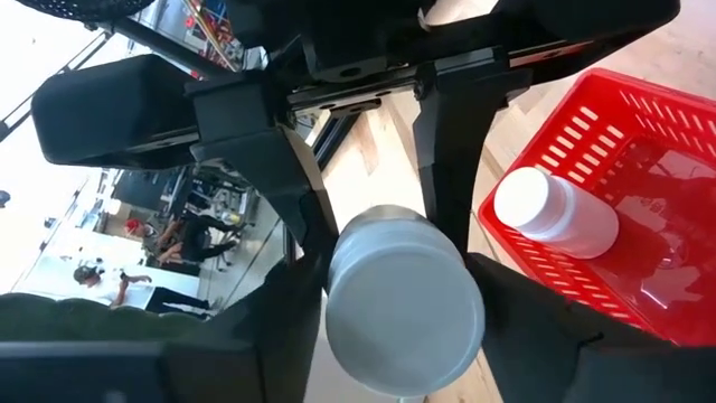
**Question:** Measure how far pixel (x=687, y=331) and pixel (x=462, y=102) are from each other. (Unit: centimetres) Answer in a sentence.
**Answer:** The distance separating pixel (x=687, y=331) and pixel (x=462, y=102) is roughly 18.0 centimeters.

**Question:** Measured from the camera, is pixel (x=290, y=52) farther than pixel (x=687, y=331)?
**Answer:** Nope.

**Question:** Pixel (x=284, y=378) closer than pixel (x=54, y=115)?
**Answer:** Yep.

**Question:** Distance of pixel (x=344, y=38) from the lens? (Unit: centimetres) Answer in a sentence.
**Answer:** From the look of it, pixel (x=344, y=38) is 10.8 centimeters from the camera.

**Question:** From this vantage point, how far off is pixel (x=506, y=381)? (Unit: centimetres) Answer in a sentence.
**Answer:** In camera coordinates, pixel (x=506, y=381) has a depth of 8.2 centimeters.

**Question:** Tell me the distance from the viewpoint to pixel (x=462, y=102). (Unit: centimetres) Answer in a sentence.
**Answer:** Pixel (x=462, y=102) appears at a camera distance of 12.3 centimeters.

